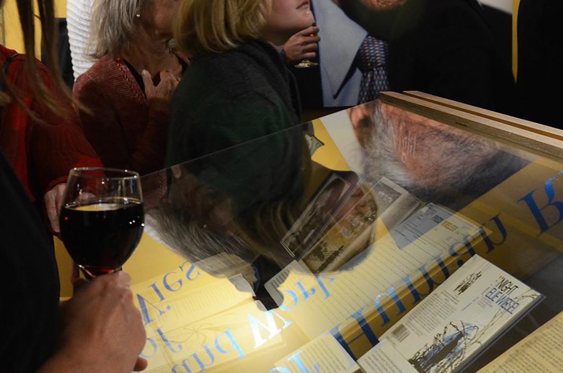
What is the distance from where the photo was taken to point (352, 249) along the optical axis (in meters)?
1.34

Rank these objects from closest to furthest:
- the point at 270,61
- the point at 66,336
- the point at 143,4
the point at 66,336
the point at 270,61
the point at 143,4

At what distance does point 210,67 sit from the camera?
209 centimetres

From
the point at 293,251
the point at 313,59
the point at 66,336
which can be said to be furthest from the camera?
the point at 313,59

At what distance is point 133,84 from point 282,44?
54cm

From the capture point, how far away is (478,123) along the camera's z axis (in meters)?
1.50

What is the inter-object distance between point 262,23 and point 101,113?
709 millimetres

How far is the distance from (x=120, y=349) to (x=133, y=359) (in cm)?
2

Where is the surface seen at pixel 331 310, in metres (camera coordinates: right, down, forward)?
(0.08, 0.20, 1.20)

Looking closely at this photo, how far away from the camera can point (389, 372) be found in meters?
1.04

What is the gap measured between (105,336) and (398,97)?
1361 mm

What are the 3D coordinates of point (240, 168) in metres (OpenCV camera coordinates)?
(-0.09, -0.04, 1.59)

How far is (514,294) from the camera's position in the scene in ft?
3.46

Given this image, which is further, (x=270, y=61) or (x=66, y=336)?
(x=270, y=61)

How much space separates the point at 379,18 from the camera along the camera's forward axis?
4178 millimetres

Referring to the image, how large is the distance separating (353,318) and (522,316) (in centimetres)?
28

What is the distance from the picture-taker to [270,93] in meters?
2.08

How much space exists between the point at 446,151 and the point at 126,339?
0.86 meters

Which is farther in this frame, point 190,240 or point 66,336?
point 190,240

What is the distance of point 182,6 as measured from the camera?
2.23 m

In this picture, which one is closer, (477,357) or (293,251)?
(477,357)

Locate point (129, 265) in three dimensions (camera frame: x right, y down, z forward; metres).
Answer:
(-0.28, 0.14, 1.37)

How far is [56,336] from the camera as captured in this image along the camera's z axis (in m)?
0.78
